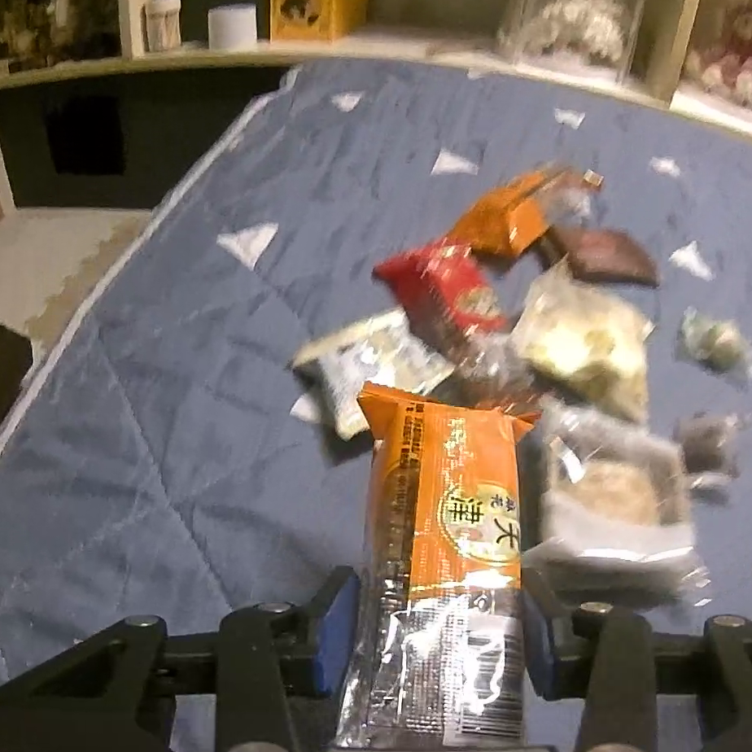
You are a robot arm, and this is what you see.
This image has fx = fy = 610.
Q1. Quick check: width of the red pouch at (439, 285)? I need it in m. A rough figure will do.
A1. About 0.05m.

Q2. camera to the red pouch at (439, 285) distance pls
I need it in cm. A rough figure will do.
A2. The camera is 32cm from the red pouch at (439, 285).

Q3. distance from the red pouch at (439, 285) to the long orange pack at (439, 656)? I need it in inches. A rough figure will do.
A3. About 9in, straight-line.

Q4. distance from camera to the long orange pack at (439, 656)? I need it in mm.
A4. Approximately 125mm.

